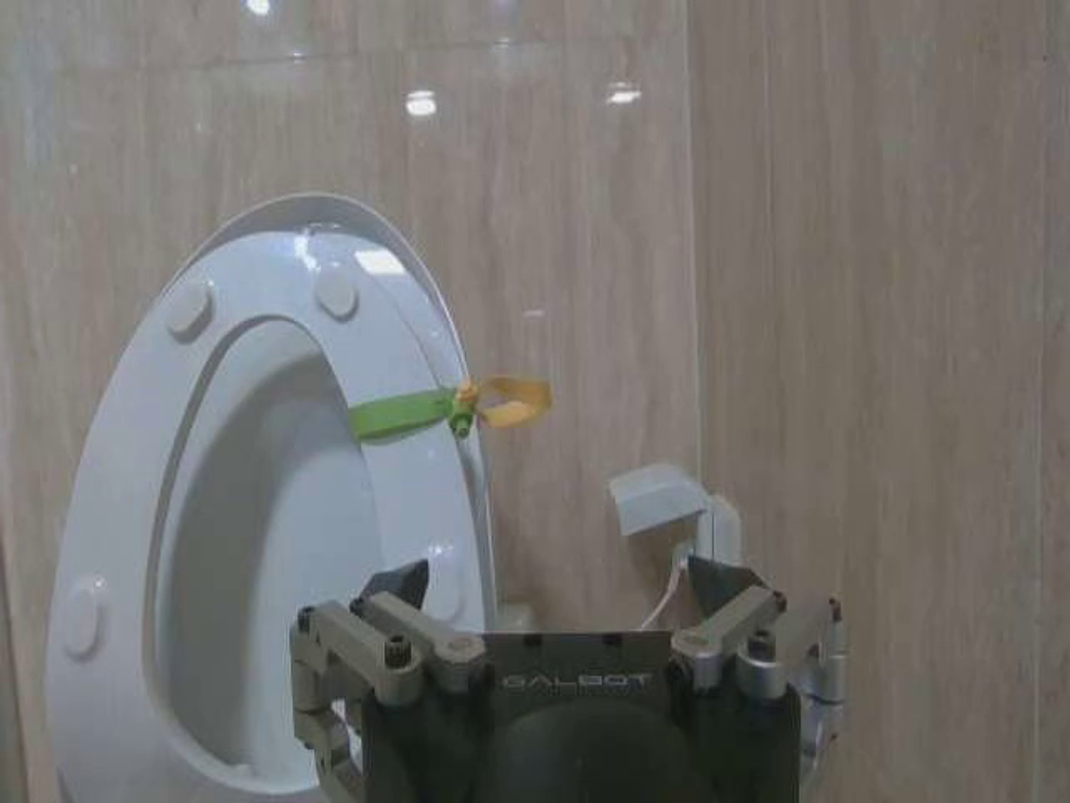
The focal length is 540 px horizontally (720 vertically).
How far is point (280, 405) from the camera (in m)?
0.541
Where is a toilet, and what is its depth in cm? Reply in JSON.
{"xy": [231, 506], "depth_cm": 52.5}
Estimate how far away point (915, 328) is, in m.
0.367
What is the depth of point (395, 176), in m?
0.796
